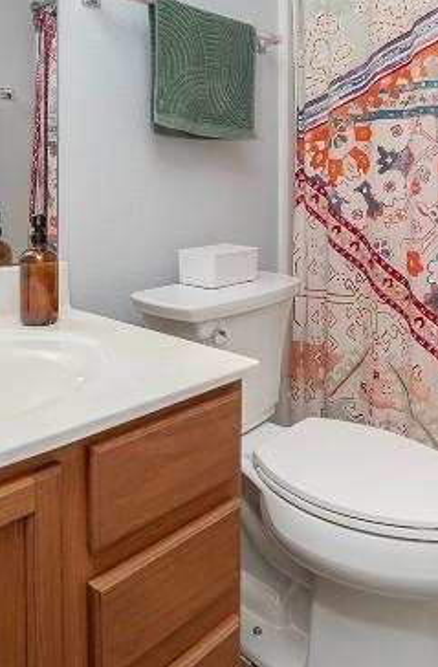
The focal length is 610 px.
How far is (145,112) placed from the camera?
1394mm

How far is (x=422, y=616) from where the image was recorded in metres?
1.33

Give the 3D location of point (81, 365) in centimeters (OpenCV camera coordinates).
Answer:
(-22, 4, 99)

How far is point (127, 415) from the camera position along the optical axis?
79cm

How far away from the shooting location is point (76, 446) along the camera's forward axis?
749mm

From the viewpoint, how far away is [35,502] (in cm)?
72

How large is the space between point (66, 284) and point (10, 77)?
17.5 inches

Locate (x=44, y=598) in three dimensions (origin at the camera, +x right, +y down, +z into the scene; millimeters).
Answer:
(-196, 283, 754)

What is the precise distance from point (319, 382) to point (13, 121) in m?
1.18

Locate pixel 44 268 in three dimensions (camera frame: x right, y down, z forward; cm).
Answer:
(-34, -13, 116)

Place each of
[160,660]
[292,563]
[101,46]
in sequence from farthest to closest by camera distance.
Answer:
[292,563] → [101,46] → [160,660]

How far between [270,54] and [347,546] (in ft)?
4.40

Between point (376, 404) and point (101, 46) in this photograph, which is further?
point (376, 404)

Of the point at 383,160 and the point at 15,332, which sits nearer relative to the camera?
the point at 15,332

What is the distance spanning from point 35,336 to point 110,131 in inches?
21.1

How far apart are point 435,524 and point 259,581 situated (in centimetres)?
57

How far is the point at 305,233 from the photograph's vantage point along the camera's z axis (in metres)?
1.85

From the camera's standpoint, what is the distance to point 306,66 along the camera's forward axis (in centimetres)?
174

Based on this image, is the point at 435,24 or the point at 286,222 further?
the point at 286,222

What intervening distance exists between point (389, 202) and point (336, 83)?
388mm

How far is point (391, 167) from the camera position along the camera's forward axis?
1629 millimetres

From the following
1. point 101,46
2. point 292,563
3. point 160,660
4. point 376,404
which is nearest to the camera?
point 160,660

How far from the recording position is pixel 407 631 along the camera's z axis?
133cm
